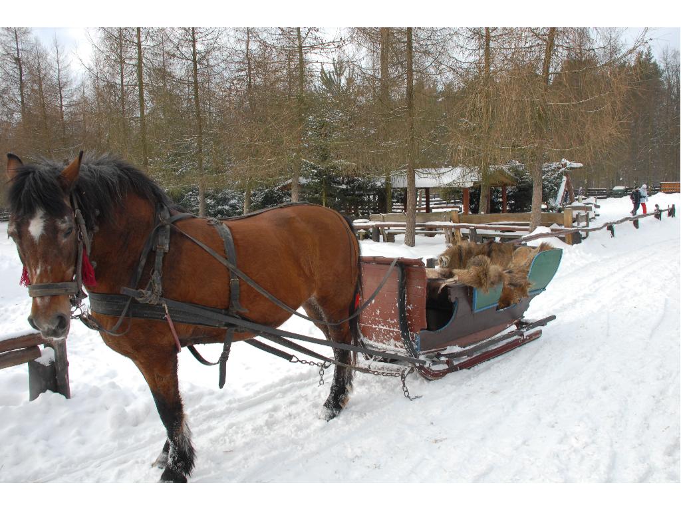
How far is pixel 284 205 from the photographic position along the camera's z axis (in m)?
3.67

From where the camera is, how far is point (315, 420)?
3.46m

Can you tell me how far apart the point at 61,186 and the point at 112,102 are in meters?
12.3

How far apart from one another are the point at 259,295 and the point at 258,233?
46 centimetres

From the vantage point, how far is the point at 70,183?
2.20m

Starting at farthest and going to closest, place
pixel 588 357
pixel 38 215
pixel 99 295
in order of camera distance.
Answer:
pixel 588 357 → pixel 99 295 → pixel 38 215

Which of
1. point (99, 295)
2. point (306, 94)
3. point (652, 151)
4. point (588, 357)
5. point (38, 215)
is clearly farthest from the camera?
point (652, 151)

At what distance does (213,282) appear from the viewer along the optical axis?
9.07 feet

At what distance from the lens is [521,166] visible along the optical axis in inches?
637

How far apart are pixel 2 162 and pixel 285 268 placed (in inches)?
257

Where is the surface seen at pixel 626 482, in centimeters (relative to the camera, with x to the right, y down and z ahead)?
(168, 134, 248)

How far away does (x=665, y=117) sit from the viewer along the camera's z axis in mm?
21922

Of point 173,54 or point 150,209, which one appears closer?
point 150,209

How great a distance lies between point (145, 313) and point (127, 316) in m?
0.10

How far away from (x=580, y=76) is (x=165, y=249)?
10.7 m

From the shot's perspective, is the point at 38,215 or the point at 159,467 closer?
the point at 38,215

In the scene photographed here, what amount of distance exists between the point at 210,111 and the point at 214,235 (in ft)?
40.7

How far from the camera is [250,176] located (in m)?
13.1

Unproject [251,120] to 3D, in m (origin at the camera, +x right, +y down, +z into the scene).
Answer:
(-2.60, -3.96, 12.30)

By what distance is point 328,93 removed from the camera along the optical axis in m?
13.2

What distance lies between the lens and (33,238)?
6.82 ft

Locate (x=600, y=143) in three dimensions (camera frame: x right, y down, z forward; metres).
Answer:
(6.23, -2.68, 10.07)

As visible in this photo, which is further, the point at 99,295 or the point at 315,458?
the point at 315,458
